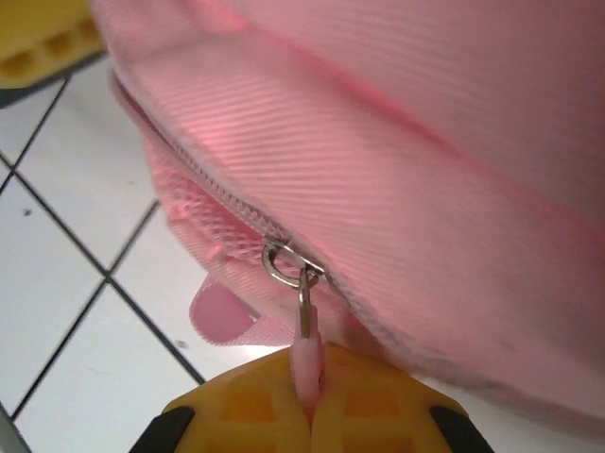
**Question:** What's the depth of the spot at 87,151 in this frame?
**Answer:** About 200 millimeters

**Question:** If you measured straight from the spot at 380,370 to the spot at 124,143 with a ruler, what would you get?
**Answer:** About 174 millimeters

**Question:** What is the true 3D distance from the spot at 179,295 to the spot at 96,164?
**Answer:** About 87 millimeters

**Question:** Of the two, the spot at 124,143 and the spot at 285,376, which one is farther back?
**Answer:** The spot at 124,143

**Question:** What is the depth value of the spot at 96,164?
**Answer:** About 196 millimeters

**Question:** How far is the spot at 132,266 from where the picture was taken?
**Answer:** About 182 millimeters

**Question:** Quick one: depth of the spot at 179,295?
**Answer:** About 171 millimeters

